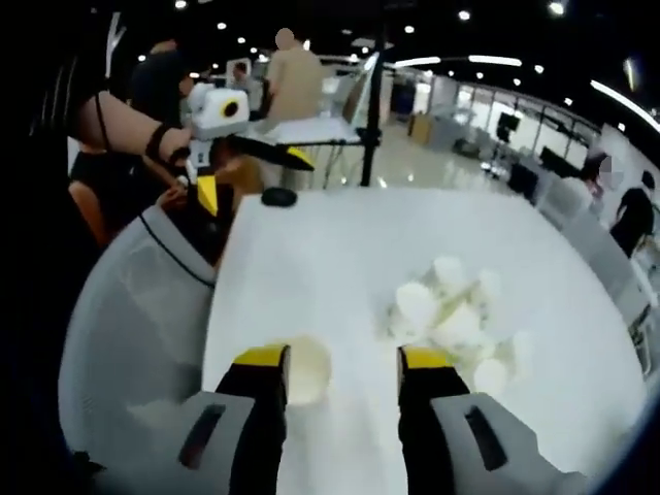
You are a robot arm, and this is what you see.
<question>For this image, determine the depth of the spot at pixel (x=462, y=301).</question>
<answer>Close to 0.253 m.</answer>
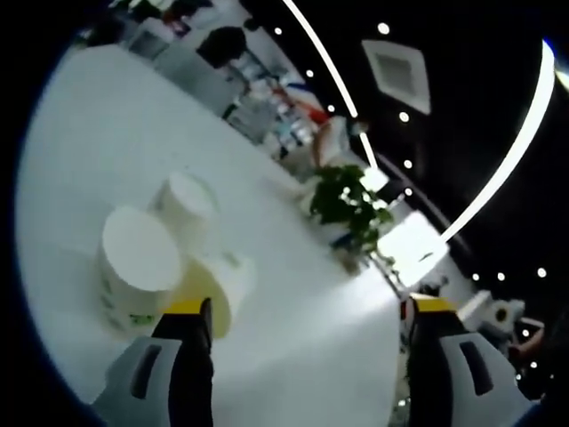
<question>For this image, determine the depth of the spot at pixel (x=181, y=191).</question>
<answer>Close to 0.126 m.</answer>
